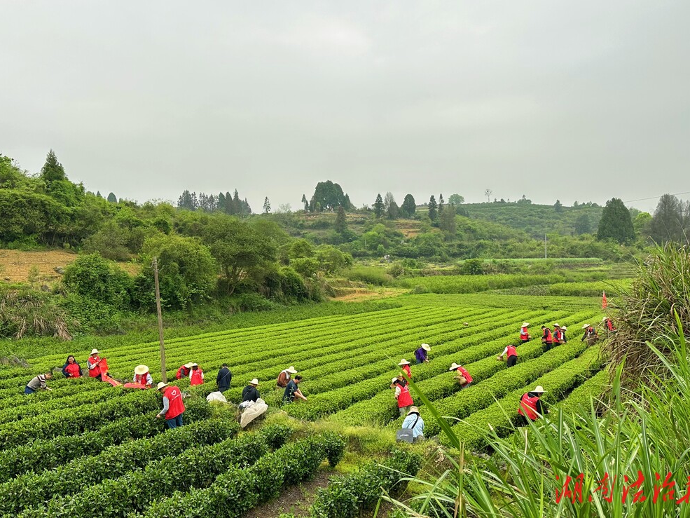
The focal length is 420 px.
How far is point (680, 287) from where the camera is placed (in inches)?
337

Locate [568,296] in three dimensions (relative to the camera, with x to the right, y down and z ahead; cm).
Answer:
(2580, 430, 4913)

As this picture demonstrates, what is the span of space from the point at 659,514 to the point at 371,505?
249 inches

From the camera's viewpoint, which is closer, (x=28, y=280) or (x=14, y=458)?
(x=14, y=458)

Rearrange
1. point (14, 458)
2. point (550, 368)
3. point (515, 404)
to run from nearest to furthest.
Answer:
point (14, 458) → point (515, 404) → point (550, 368)

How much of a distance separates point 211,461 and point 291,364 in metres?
10.6

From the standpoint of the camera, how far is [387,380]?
52.1 ft

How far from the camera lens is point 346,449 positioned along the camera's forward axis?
10.1 meters

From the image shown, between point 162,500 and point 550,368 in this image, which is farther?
point 550,368

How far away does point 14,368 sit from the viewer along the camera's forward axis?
58.7ft

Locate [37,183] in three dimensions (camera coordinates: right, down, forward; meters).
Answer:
(-32.76, -8.04, 44.88)

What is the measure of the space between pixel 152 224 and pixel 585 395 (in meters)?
47.3

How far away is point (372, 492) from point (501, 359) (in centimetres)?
1254

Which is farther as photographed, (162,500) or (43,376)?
(43,376)

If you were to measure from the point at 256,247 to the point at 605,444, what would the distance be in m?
35.7

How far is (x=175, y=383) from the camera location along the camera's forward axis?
15.8m

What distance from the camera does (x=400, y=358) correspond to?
19.9 metres

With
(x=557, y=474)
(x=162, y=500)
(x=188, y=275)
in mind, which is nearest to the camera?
(x=557, y=474)

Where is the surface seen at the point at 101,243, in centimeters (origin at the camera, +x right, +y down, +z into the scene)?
(-2290, -144, 3973)

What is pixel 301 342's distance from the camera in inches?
955

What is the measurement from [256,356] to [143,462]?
436 inches

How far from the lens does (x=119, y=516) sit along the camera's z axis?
7.24 metres

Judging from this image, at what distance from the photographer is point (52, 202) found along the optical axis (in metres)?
40.1
